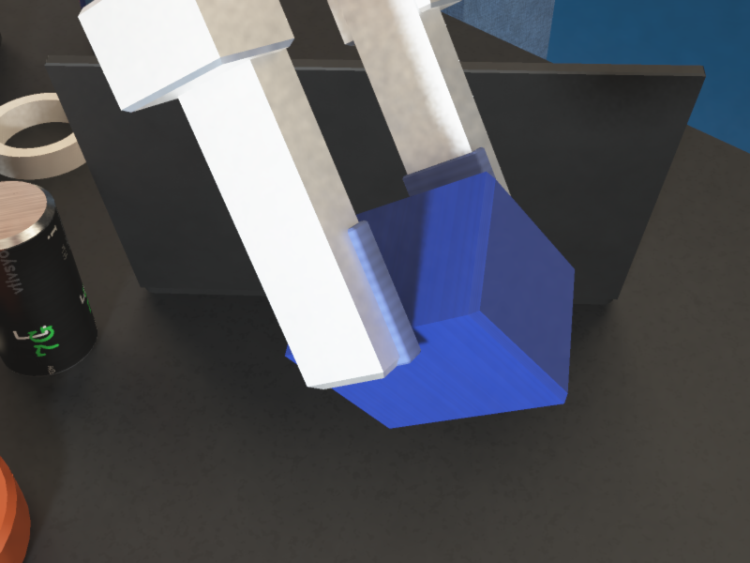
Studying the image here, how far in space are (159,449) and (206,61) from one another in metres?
0.447

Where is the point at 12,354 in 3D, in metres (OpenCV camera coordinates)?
(-0.239, 0.048, 0.573)

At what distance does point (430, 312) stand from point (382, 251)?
25 millimetres

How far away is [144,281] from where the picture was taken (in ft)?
2.084

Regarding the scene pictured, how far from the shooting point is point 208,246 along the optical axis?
0.596 m

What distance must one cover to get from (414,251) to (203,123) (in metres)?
0.050

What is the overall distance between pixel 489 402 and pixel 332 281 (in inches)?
2.09

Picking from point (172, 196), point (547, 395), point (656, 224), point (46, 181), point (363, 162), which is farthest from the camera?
point (46, 181)

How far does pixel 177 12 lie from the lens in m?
0.139

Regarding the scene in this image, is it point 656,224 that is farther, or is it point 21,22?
point 21,22

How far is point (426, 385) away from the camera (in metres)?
0.189

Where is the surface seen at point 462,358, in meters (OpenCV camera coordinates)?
(0.018, 0.016, 0.176)

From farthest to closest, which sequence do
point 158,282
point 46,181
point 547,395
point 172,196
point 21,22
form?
point 21,22
point 46,181
point 158,282
point 172,196
point 547,395

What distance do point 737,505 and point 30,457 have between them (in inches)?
17.05

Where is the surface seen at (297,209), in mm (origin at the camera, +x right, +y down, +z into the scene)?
(-14, -13, 156)

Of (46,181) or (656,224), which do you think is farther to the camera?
(46,181)

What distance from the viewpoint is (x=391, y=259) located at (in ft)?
0.601

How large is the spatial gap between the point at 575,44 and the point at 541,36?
0.423 metres

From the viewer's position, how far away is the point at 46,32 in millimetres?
936

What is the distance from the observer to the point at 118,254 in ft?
2.232

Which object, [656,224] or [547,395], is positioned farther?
[656,224]

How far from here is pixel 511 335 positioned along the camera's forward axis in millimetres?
170

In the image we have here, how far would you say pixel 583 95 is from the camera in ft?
1.531
